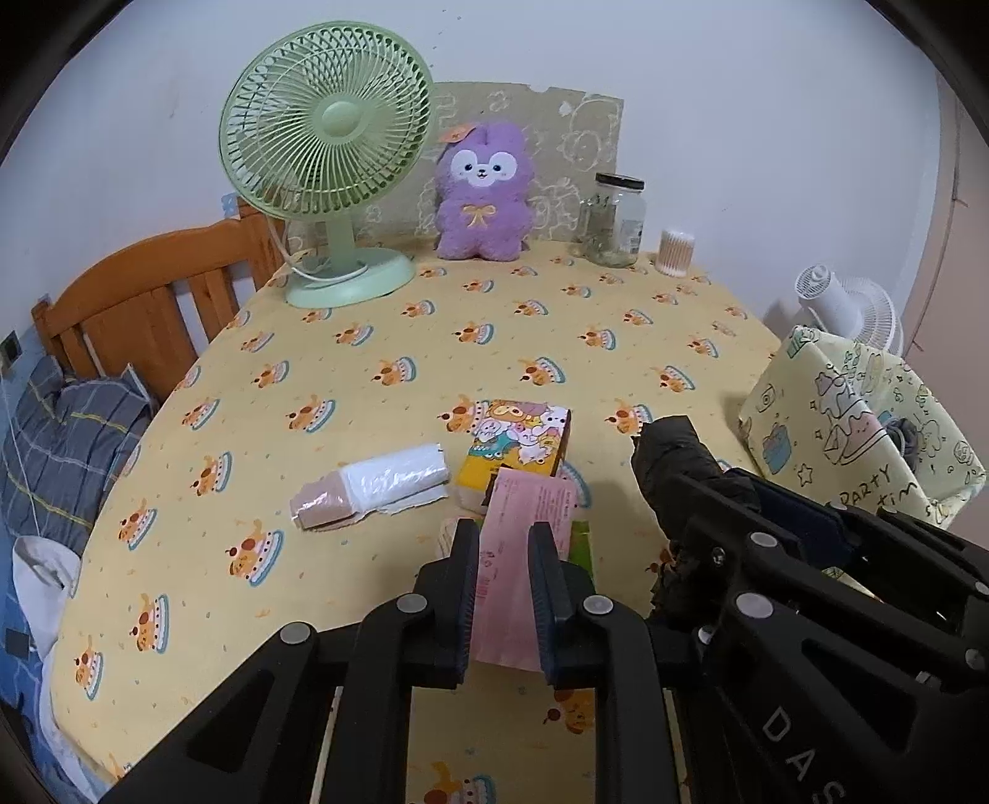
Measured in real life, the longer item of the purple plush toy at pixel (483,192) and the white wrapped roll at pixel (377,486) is the purple plush toy.
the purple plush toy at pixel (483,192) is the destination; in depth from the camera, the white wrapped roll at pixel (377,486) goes farther
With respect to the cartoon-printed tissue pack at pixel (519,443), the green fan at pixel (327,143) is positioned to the left in the frame.
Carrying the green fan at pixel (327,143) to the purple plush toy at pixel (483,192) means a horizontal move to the right in the frame.
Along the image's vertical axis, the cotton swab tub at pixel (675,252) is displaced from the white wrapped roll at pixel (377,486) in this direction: up.
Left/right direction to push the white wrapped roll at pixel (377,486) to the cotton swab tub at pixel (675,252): right.
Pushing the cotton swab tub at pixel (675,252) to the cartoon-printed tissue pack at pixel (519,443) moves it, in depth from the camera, closer
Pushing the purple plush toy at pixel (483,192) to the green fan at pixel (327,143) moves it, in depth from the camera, closer
